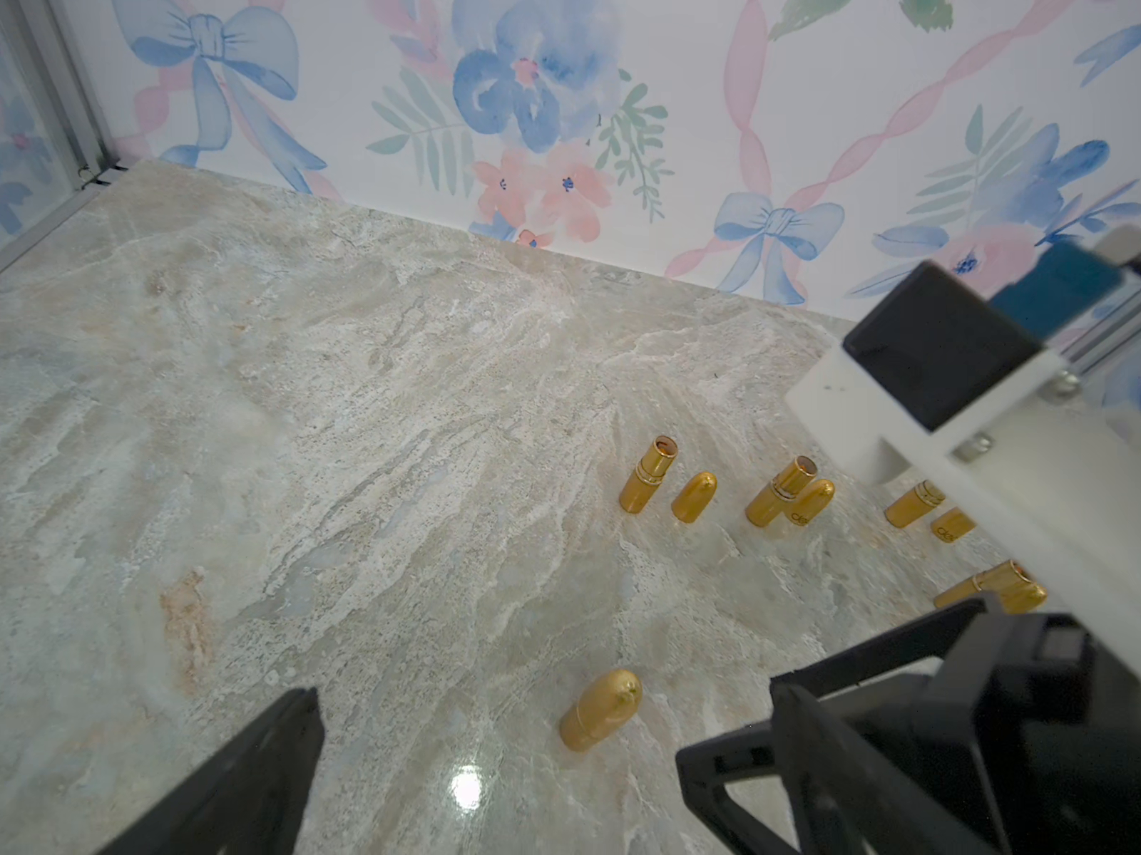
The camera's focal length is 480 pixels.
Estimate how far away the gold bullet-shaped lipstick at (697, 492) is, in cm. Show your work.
Physical size: about 4.0 cm
Edge pixels: (678, 518), (712, 474)
Size in pixels = sqrt((712 - 678)^2 + (518 - 474)^2) = 56 px
Distance = focal length * physical size / size in pixels = 480 * 4.0 / 56 = 34.3 cm
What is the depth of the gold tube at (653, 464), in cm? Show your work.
Physical size: about 5.8 cm
Edge pixels: (626, 510), (670, 437)
Size in pixels = sqrt((670 - 626)^2 + (510 - 437)^2) = 85 px
Distance = focal length * physical size / size in pixels = 480 * 5.8 / 85 = 32.8 cm
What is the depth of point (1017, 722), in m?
0.092
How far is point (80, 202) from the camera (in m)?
0.396
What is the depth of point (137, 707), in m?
0.205
